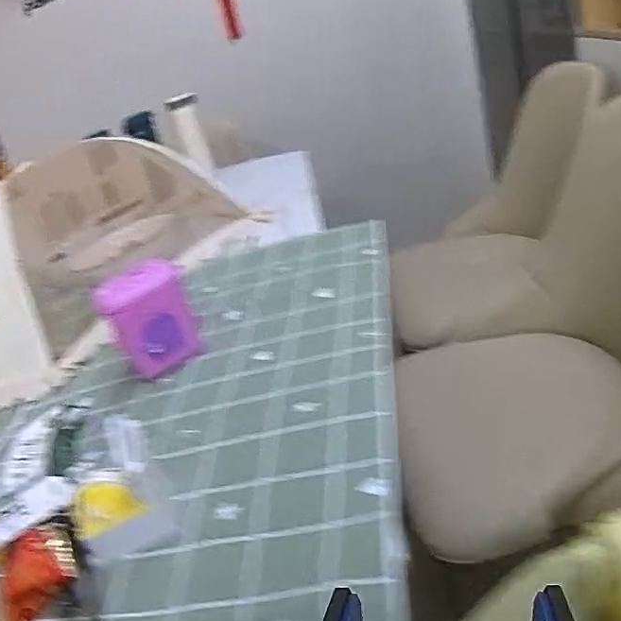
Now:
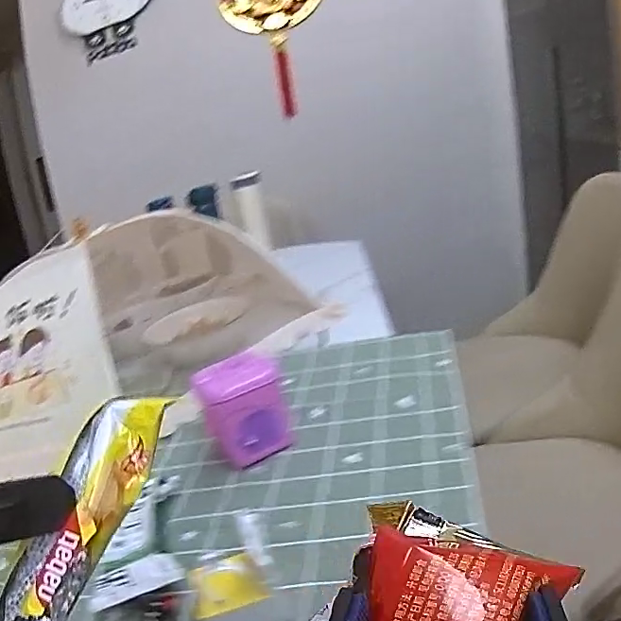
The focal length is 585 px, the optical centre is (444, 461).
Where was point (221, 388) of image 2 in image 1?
[118, 297]
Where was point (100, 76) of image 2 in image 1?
[39, 25]
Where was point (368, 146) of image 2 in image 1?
[317, 60]
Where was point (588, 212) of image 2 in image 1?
[542, 102]
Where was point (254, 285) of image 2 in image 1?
[192, 203]
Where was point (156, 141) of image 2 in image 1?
[100, 80]
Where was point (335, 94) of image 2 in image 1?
[279, 12]
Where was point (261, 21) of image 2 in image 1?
out of view
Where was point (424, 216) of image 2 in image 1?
[381, 126]
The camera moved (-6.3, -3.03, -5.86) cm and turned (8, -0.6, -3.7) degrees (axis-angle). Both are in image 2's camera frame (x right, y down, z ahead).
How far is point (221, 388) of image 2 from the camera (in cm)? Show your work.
In image 1: (118, 297)
Lens distortion: too large to triangulate
Estimated depth ≈ 52.1 cm
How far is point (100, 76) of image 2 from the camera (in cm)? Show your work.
In image 1: (39, 25)
Lens distortion: too large to triangulate
Estimated depth ≈ 150.2 cm
